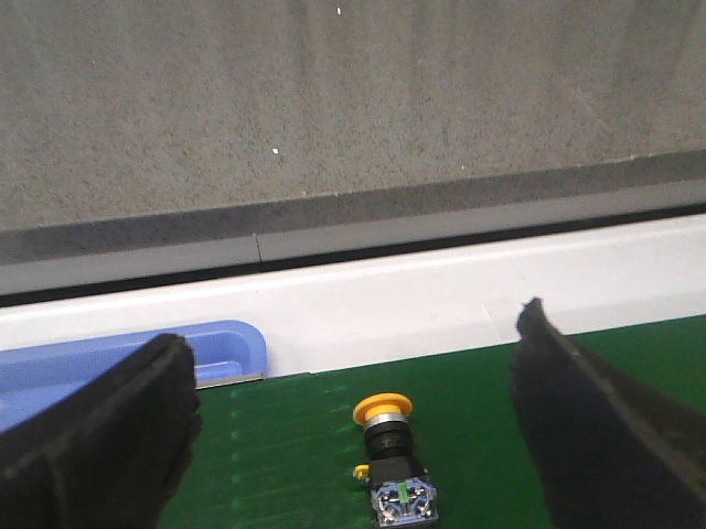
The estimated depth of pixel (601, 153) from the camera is 55 cm.
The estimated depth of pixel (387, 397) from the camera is 35 cm.
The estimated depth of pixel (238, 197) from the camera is 50 cm.
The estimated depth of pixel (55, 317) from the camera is 52 cm.
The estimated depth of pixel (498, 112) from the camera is 61 cm.
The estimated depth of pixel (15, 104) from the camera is 62 cm.
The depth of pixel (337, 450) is 35 cm.
